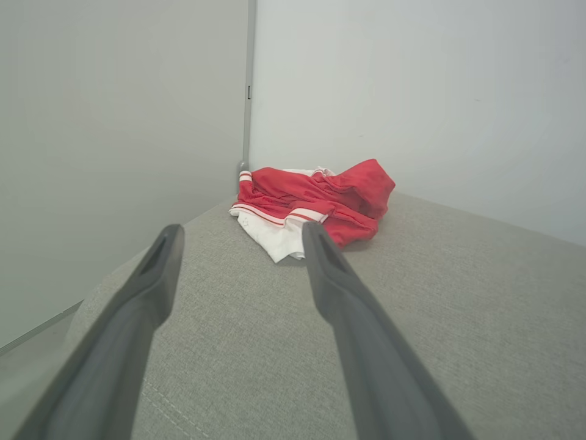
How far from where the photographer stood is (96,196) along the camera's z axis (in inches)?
20.33

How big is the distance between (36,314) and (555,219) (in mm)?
1004

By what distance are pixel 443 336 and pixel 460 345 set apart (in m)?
0.014

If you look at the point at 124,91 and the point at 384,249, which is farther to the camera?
the point at 124,91

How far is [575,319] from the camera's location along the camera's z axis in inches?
11.85

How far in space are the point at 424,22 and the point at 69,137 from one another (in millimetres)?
699

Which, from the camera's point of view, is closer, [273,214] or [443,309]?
[443,309]

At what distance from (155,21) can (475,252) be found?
0.642 metres

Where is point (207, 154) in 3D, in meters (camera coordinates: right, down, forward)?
(-0.226, -0.170, 0.755)

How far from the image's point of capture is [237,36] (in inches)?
28.09

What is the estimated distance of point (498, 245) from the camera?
0.408m

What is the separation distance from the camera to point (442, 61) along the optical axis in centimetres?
61.7

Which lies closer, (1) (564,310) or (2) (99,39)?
(1) (564,310)

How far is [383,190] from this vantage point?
1.215 feet

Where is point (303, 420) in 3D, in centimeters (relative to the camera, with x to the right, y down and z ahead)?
(0.7, 14.2, 21.4)

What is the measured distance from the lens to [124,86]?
1.640 feet

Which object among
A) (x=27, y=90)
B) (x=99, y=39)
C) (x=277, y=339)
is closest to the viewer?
(x=277, y=339)

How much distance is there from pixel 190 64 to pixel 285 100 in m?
0.278

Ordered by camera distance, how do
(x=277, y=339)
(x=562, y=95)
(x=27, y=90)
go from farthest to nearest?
1. (x=562, y=95)
2. (x=27, y=90)
3. (x=277, y=339)

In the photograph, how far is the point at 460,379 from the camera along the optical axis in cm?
24.2

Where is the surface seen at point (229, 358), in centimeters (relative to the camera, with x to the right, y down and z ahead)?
(-5.3, 11.5, 24.4)

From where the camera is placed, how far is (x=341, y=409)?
221 millimetres

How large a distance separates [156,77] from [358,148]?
1.618ft
